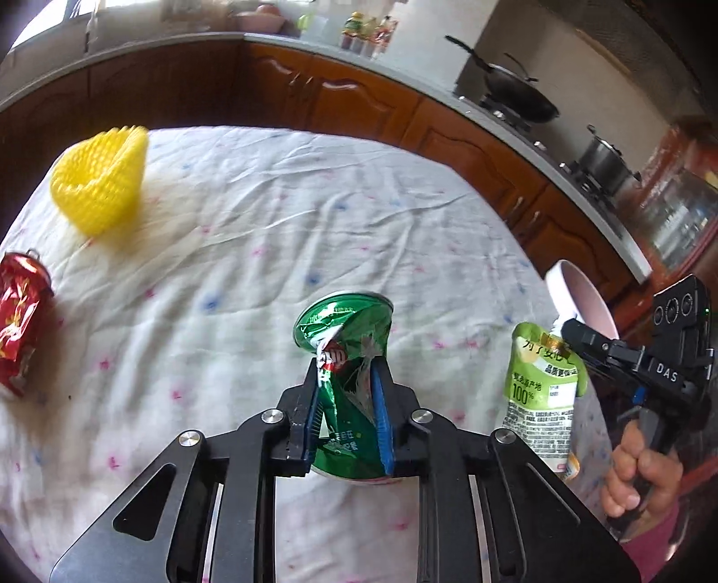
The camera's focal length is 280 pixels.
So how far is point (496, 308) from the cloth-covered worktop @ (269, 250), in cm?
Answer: 21.4cm
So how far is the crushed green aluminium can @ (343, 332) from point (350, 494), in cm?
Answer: 9.2cm
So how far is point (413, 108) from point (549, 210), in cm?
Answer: 50.3cm
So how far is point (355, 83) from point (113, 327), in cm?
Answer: 94.7cm
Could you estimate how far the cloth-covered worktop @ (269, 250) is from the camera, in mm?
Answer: 198mm
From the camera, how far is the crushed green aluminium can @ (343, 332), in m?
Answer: 0.105m
